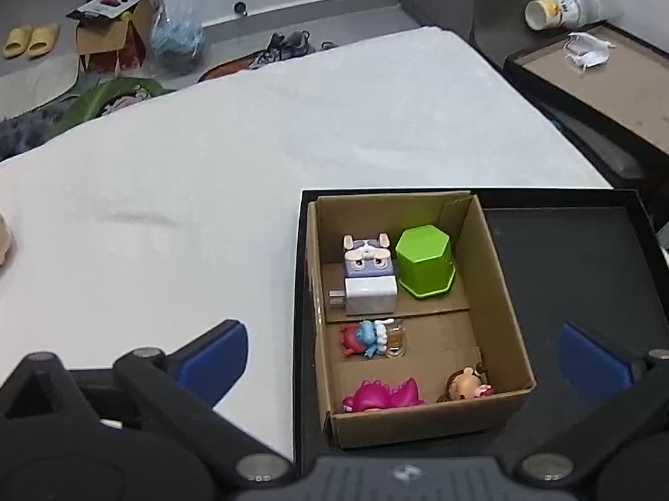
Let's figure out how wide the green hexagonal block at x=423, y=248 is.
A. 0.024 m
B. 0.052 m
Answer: B
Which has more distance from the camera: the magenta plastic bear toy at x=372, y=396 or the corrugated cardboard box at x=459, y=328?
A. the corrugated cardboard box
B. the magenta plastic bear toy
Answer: A
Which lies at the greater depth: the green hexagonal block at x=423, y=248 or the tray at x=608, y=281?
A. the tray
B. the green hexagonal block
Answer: A
